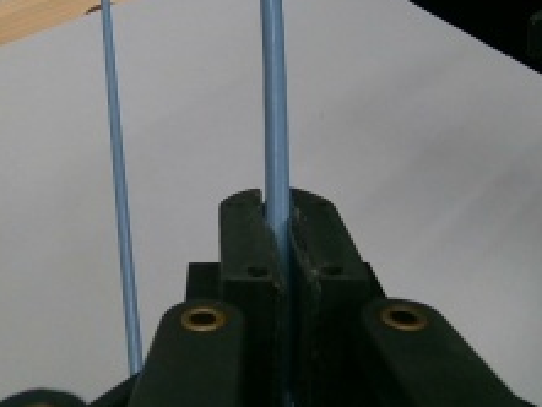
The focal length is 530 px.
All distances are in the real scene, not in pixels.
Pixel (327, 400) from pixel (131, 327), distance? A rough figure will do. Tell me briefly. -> approx 22 centimetres
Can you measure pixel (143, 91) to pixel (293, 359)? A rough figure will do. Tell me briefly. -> ~36 centimetres
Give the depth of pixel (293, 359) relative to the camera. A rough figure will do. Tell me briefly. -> Somewhere near 8 centimetres.
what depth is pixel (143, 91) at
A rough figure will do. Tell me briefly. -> Close to 41 centimetres.
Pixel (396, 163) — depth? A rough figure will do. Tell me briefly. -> The camera is 40 centimetres from pixel (396, 163).
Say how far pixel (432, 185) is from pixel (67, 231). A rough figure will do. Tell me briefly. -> About 25 centimetres apart.
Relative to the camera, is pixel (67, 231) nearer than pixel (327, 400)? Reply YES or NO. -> NO
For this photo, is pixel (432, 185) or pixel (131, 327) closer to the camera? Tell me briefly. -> Going with pixel (131, 327).
